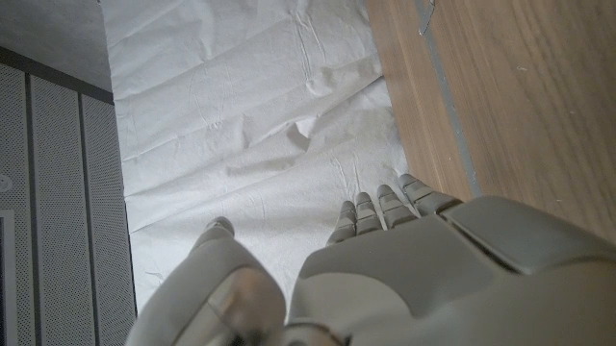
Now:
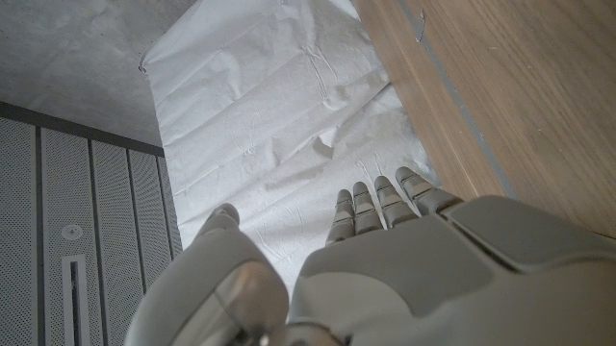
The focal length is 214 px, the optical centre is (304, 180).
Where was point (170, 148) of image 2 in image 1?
[123, 104]
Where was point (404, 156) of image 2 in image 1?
[384, 162]
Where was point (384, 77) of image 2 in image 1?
[377, 68]
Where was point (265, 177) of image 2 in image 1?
[228, 159]
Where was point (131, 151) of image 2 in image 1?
[85, 97]
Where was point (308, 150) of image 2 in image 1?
[281, 137]
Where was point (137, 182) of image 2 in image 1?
[89, 134]
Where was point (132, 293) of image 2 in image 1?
[75, 258]
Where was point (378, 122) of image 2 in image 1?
[363, 119]
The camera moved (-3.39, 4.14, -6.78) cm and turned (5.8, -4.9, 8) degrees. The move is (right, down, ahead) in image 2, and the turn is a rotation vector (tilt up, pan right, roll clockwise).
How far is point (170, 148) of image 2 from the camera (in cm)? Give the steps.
Same point in image 1: (123, 104)
Lens distortion: small, but non-square pixels can throw off triangulation
Depth by eye ~ 85.8 cm
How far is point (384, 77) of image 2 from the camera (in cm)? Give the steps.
Same point in image 1: (377, 68)
Lens distortion: small, but non-square pixels can throw off triangulation
Depth by eye ~ 61.5 cm
